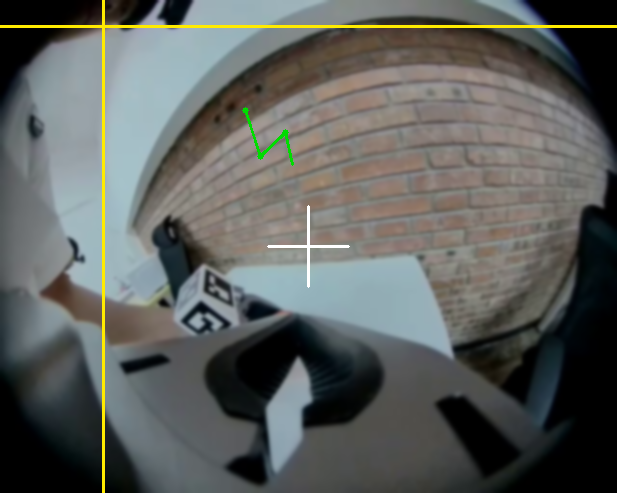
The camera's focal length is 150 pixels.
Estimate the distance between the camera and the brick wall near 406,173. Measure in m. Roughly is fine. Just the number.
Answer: 0.30
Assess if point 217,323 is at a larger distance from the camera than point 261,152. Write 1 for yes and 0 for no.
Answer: 0
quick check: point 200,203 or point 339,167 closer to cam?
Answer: point 339,167
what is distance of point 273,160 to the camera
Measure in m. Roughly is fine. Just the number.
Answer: 0.39
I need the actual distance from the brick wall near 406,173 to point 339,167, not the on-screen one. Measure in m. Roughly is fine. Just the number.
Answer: 0.17
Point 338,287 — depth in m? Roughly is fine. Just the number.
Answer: 0.38
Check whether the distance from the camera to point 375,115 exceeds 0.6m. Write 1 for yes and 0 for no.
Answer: 0
